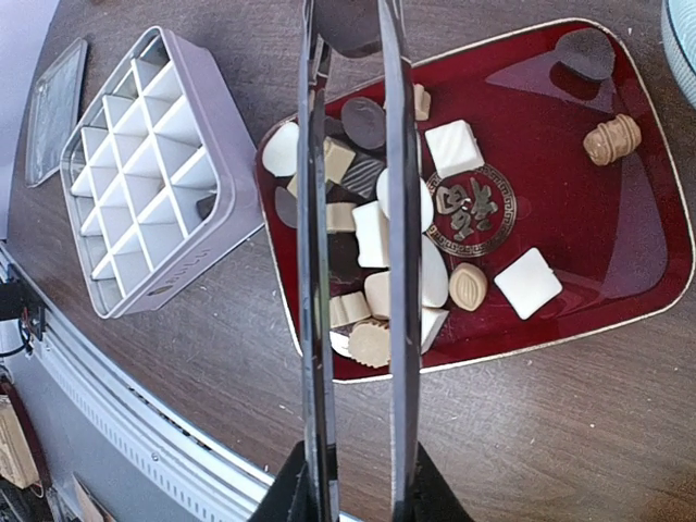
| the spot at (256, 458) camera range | 272mm |
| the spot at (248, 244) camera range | 260mm |
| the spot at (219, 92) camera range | 244mm |
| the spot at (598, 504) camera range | 172mm |
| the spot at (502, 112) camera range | 188mm |
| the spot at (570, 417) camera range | 183mm |
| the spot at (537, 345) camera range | 171mm |
